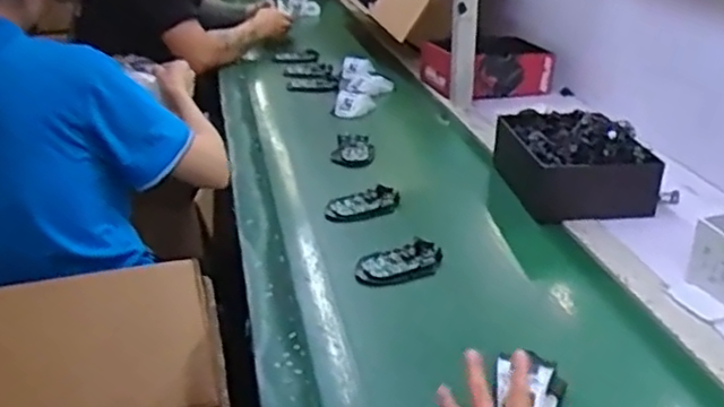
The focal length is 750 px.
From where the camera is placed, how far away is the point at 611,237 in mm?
1021

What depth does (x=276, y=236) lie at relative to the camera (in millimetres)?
1037

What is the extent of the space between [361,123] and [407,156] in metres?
0.12

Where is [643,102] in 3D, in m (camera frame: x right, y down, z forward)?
(0.590, -0.212, 1.572)

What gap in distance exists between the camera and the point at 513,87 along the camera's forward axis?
1.58 meters

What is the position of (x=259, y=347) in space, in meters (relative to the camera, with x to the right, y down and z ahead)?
(-0.107, 0.151, 0.783)

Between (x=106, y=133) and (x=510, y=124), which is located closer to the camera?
(x=106, y=133)

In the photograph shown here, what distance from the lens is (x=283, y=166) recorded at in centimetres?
131.4

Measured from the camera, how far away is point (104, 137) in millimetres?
998

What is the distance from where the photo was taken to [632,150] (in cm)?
108.7

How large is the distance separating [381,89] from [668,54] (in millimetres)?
592

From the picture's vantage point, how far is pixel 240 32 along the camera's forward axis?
1873 millimetres

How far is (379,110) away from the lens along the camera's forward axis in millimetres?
1536

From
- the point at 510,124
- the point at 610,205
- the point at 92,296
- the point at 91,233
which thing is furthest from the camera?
the point at 510,124

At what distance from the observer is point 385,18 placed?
170.5cm

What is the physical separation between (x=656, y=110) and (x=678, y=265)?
716 millimetres

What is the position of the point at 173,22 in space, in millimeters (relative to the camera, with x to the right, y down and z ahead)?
(-419, -404, 1668)

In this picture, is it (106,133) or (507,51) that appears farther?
(507,51)

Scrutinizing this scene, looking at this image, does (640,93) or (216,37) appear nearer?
(640,93)

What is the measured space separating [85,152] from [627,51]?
3.713 feet

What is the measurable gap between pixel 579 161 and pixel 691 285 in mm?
234

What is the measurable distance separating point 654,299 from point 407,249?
301mm

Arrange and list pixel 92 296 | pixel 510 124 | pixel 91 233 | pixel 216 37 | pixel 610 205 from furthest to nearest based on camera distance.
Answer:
1. pixel 216 37
2. pixel 510 124
3. pixel 610 205
4. pixel 91 233
5. pixel 92 296
